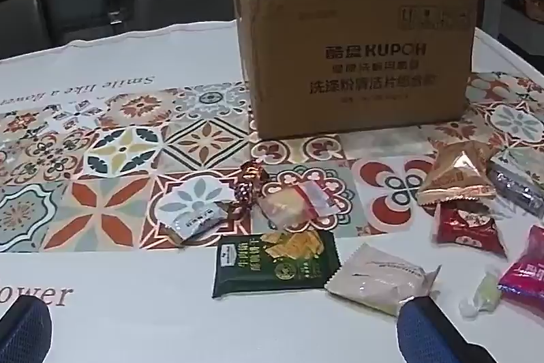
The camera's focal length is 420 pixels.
Input: Work out how long the green packet at column 280, row 260 is. In centimeters, please.
Output: Around 8.8 cm, longest side.
Input: Any idea how far the green packet at column 280, row 260 is from the pale beige packet at column 374, row 278, in centimeters?
Output: That's roughly 6.7 cm.
Input: For the pale beige packet at column 374, row 278 and the brown cardboard box at column 340, row 44, whose distance to the camera is larger?
Output: The brown cardboard box sits farther back.
